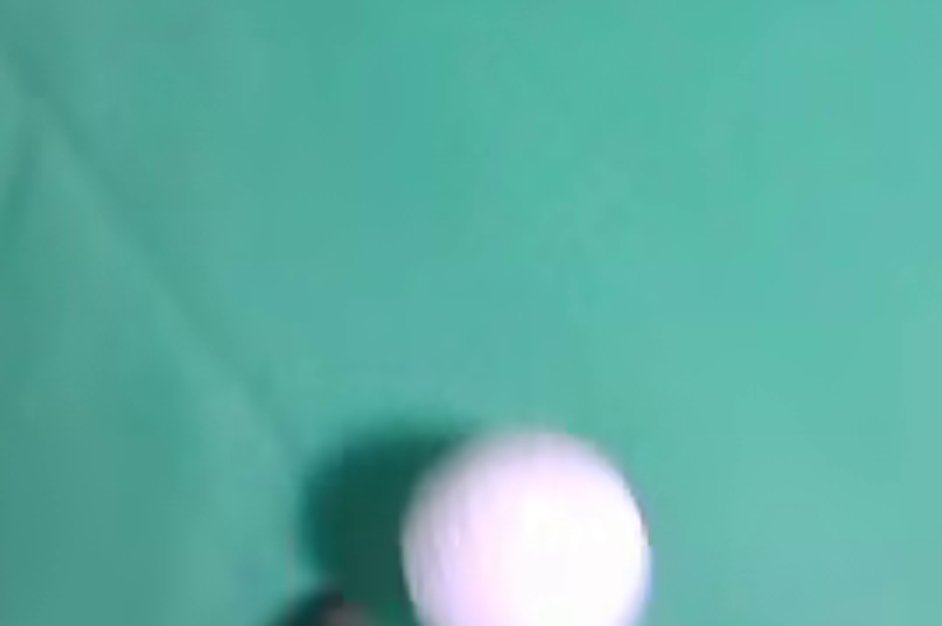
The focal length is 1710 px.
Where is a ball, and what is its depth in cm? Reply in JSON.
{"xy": [527, 536], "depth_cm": 29.1}
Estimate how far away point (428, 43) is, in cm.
38.2
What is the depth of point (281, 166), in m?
0.373
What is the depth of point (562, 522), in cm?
29.3
